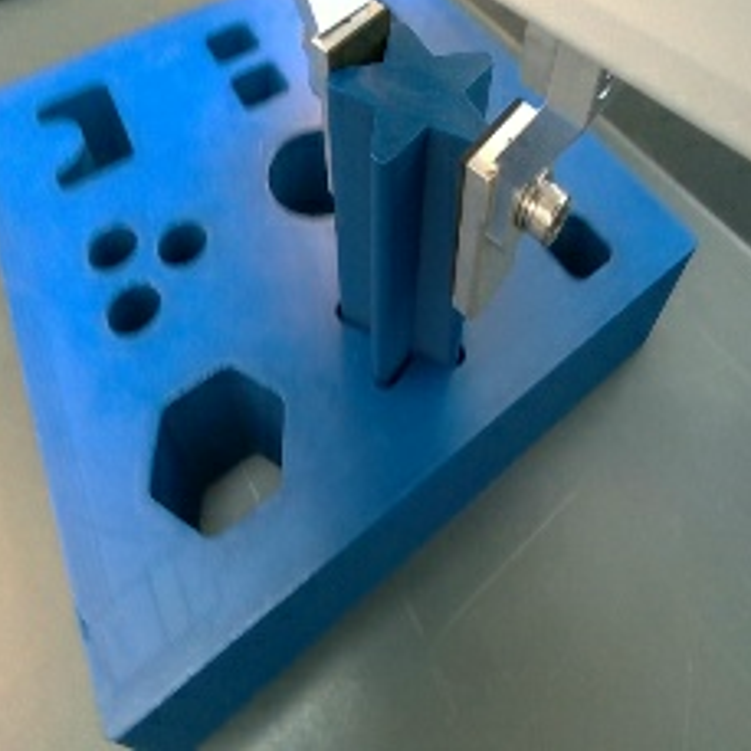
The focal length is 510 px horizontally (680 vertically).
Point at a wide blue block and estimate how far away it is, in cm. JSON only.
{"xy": [175, 323], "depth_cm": 17.6}
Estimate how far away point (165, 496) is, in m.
0.16
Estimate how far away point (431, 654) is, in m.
0.18
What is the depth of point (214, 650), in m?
0.13
